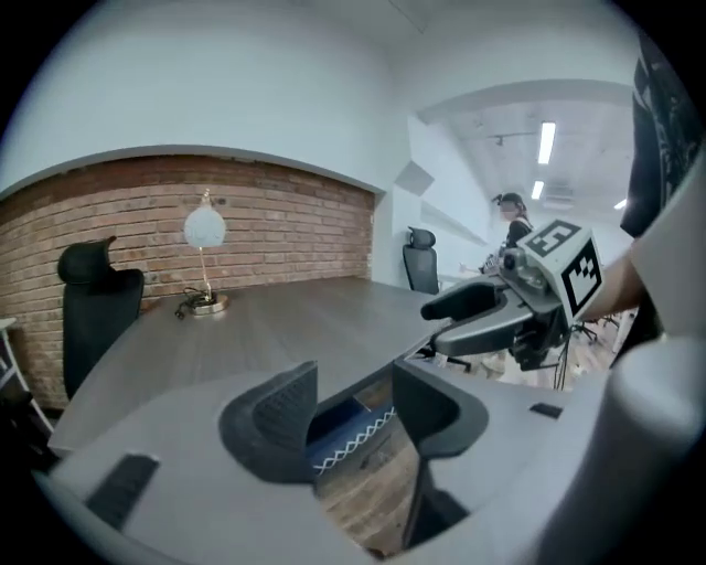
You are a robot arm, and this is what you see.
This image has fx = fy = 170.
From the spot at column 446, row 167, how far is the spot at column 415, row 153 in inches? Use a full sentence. The spot at column 446, row 167 and the spot at column 415, row 153 are 47.9 inches apart.
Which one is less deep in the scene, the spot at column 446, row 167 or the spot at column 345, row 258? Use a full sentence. Of the spot at column 446, row 167 and the spot at column 345, row 258, the one in front from the camera's view is the spot at column 345, row 258.
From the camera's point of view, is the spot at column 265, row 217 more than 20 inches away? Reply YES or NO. YES
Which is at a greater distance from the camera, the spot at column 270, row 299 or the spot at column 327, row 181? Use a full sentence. Ranking the spot at column 270, row 299 and the spot at column 327, row 181 by depth, the farther comes out as the spot at column 327, row 181.
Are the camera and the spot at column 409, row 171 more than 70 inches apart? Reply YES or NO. NO
